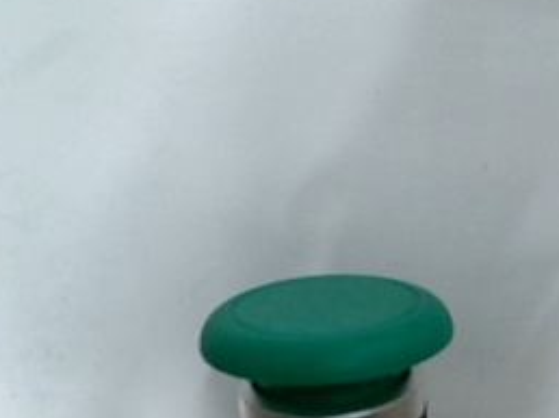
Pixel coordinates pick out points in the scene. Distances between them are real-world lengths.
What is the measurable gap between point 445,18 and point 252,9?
0.155 feet

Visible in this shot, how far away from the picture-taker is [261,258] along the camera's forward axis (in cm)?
22.3

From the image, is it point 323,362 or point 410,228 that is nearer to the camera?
point 323,362

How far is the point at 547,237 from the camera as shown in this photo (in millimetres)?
214

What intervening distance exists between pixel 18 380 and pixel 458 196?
129 millimetres

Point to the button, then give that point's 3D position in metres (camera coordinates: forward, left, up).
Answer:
(330, 410), at (0.120, -0.007, -0.029)

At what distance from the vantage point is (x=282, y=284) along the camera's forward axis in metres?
0.148

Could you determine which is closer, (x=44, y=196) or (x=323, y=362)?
(x=323, y=362)

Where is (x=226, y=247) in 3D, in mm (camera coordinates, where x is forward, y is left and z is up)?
(224, 13, -11)

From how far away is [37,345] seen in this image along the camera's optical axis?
23.4 cm

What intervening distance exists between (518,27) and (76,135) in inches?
4.47

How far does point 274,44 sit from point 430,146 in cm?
4.6

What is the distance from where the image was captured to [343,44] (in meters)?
0.212

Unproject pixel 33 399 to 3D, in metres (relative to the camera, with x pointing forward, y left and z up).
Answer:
(0.238, 0.066, -0.053)

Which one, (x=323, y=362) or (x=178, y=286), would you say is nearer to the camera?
(x=323, y=362)

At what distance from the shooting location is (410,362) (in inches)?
4.84

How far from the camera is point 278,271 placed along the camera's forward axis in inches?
8.78

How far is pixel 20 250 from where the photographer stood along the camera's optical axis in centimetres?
22.9
